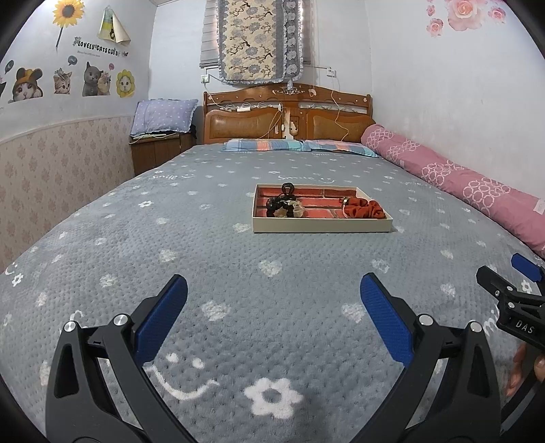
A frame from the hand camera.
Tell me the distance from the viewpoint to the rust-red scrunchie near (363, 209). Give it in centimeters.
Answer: 44.7
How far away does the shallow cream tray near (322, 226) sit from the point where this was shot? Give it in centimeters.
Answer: 44.3
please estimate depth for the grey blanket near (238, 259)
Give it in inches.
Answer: 14.3
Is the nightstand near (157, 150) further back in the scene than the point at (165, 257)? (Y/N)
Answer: Y
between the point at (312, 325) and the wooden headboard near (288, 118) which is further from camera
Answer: wooden headboard near (288, 118)
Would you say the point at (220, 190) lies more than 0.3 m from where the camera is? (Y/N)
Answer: Y
